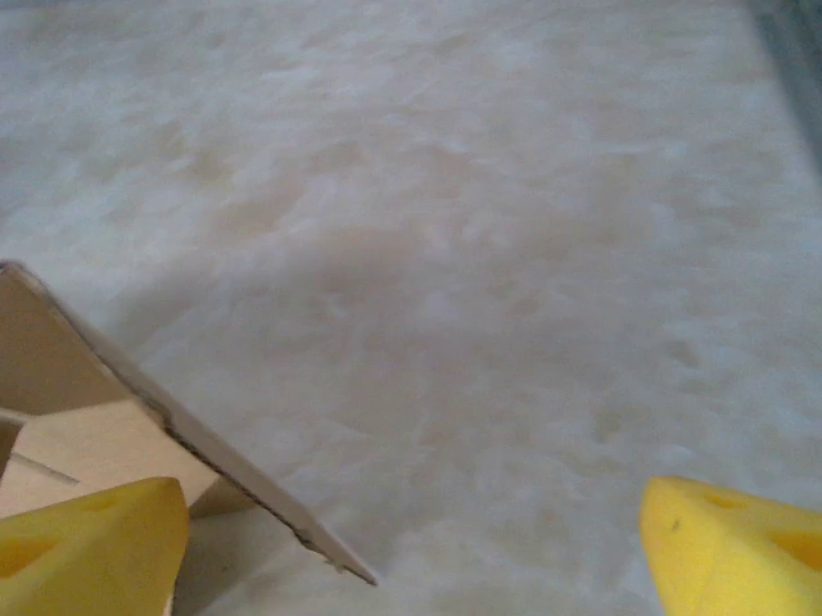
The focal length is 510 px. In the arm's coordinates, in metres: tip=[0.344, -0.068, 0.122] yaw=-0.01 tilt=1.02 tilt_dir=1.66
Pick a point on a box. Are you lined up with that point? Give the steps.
Box: at (100, 429)
Spot straight below the gripper: (457, 567)
Gap right in the image ≈ -0.089 m
Gap up in the image ≈ 0.026 m
Image right, in the arm's axes = (cos(yaw), sin(yaw)) = (cos(-0.01), sin(-0.01)) = (1.000, -0.010)
Image up, in the arm's axes = (-sin(yaw), cos(yaw)) = (0.010, 1.000)
Move = gap right · image right + gap up · image up = -0.089 · (1.000, -0.010) + 0.026 · (0.010, 1.000) = (-0.089, 0.027) m
Goal = tip + move = (0.344, -0.068) + (-0.089, 0.027) = (0.255, -0.041) m
Distance to move = √((-0.089)² + 0.027²) = 0.093 m
Lined up (within 0.02 m)? 0.093 ≥ 0.02, so no
